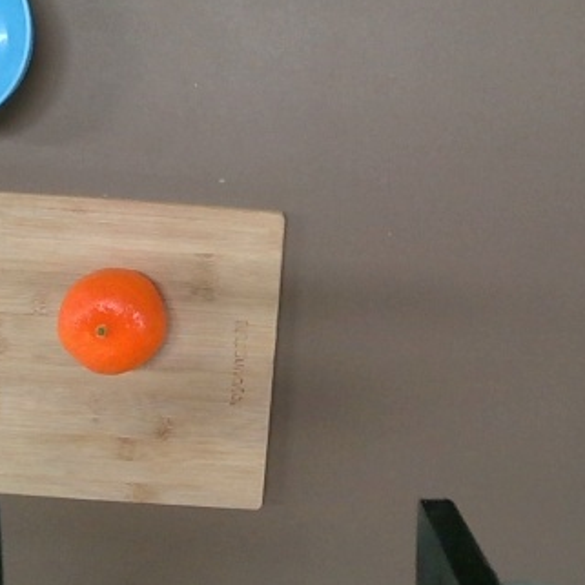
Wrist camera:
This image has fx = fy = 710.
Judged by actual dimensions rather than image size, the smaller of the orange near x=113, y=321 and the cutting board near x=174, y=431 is the orange.
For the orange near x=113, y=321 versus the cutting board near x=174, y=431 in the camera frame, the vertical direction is up.
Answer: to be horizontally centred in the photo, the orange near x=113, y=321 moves right.
